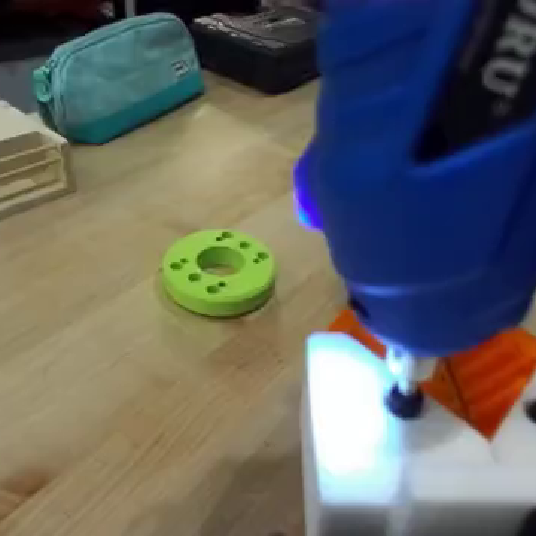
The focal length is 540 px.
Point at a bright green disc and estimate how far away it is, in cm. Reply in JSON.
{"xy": [219, 270], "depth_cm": 43.9}
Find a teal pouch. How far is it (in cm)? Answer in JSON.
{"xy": [119, 75], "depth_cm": 59.2}
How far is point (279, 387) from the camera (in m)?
0.359
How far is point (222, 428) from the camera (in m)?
0.331
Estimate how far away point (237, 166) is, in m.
0.584
